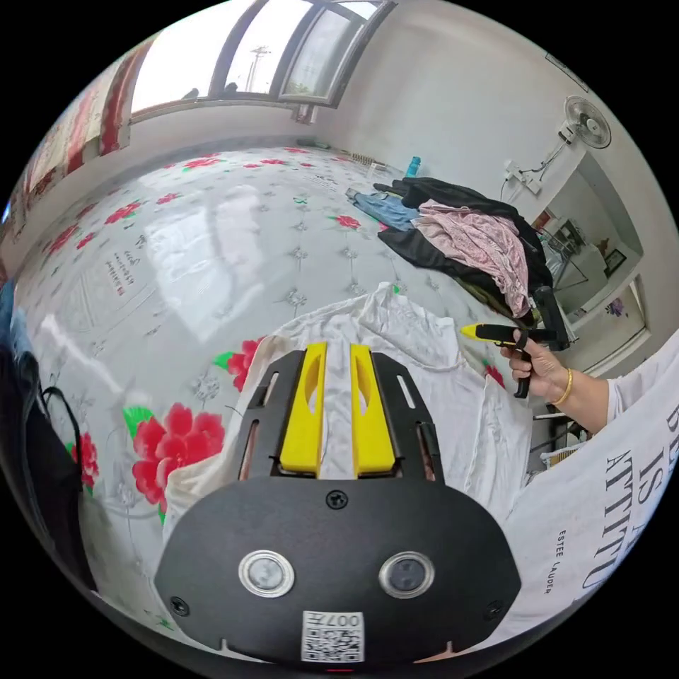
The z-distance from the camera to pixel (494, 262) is 55 cm.
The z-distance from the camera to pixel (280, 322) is 32 cm.
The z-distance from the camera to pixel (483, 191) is 115 cm.
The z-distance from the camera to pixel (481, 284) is 55 cm.
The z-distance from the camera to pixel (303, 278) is 38 cm.
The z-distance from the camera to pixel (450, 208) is 63 cm.
